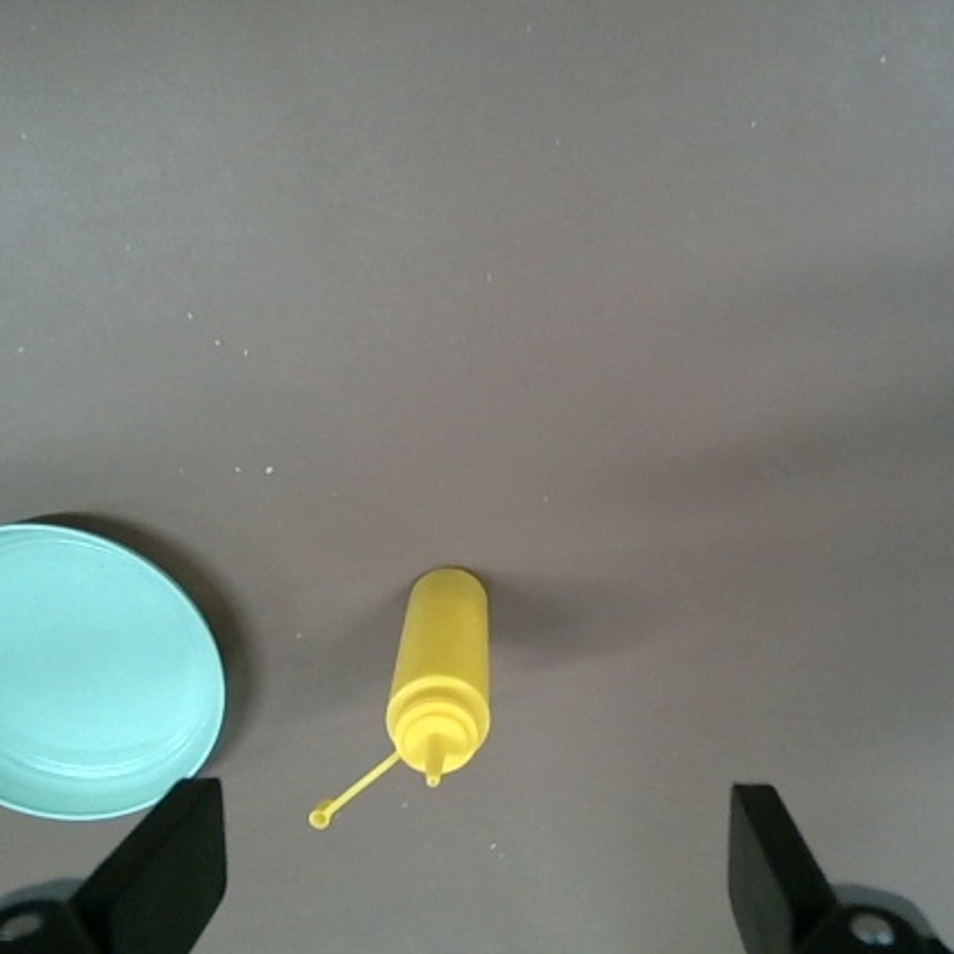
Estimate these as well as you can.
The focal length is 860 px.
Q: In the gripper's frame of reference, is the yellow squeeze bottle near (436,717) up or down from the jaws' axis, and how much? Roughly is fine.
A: down by 7 centimeters
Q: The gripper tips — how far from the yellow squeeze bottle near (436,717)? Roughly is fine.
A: 23 centimeters
